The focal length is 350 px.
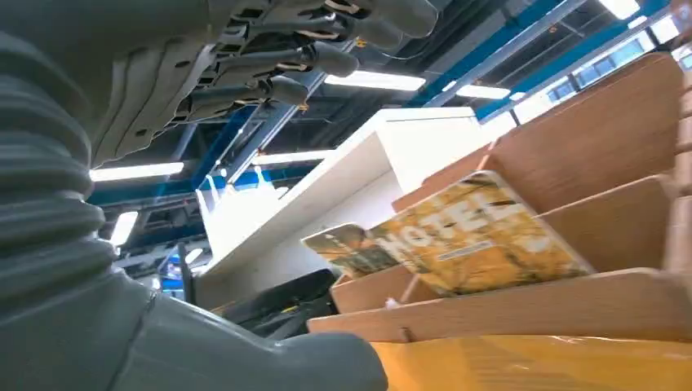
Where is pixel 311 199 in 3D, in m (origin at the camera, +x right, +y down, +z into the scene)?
(-0.076, -0.004, 0.618)

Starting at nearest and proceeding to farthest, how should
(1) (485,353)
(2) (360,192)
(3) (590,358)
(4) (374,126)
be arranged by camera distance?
(3) (590,358)
(1) (485,353)
(4) (374,126)
(2) (360,192)

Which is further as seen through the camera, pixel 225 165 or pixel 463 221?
pixel 225 165

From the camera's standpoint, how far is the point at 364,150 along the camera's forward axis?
0.459 meters

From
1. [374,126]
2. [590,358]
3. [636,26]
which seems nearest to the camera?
[590,358]

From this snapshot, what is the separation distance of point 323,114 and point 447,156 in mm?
3329

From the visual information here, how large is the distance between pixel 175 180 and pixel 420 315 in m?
4.609

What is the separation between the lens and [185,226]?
16.033ft

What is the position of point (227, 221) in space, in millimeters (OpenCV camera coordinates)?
(-1489, 242, 4109)

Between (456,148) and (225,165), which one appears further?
(225,165)

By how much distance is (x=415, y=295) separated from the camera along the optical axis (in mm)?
155

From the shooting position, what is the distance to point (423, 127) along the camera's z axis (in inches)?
17.14

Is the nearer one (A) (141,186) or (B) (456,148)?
(B) (456,148)

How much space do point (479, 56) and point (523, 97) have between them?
3.744 ft

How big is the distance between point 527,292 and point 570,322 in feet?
0.042

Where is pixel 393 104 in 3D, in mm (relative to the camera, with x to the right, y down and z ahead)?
(421, -1040, 3773)

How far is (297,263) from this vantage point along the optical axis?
0.868 meters

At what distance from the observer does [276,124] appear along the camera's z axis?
3.288 meters

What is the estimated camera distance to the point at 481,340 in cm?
11.8

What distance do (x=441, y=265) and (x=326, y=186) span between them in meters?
0.465

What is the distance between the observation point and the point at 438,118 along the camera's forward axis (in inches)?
17.93

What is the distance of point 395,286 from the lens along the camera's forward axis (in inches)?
7.19

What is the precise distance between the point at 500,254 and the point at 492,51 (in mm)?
3538
